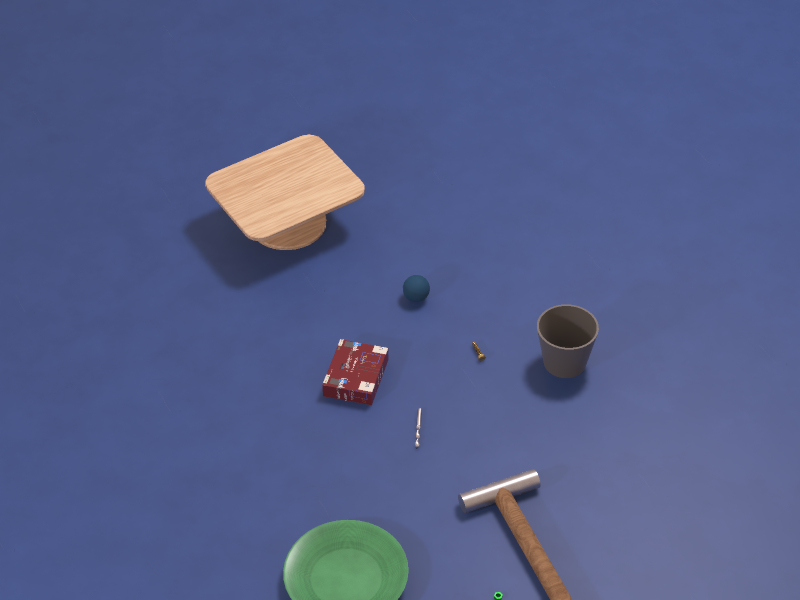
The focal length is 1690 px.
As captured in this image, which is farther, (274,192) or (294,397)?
(274,192)

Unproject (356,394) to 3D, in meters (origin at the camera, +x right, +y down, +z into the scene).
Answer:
(-0.062, 0.134, 2.394)

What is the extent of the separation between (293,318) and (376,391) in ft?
0.639

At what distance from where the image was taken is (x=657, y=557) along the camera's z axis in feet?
7.263

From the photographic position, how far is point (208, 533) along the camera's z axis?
7.389 ft

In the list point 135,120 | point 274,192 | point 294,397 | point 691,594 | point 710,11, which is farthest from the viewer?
point 710,11

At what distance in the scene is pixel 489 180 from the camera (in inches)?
107.55

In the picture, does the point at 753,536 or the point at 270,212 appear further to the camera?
the point at 270,212

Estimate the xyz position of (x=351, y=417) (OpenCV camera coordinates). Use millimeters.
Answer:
(-69, 166, 2389)

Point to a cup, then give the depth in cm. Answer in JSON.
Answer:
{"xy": [566, 339], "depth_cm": 246.4}

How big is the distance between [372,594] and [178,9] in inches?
52.10

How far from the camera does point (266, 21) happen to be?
3.038 m

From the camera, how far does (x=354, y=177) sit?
2.615m

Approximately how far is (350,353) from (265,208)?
0.937ft

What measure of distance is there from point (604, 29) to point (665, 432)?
92.8cm

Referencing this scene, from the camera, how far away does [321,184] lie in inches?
102.56

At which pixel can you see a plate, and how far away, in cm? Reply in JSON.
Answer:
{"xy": [346, 563], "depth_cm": 221.0}

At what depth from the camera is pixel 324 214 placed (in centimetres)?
256.7

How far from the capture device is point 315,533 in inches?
87.66
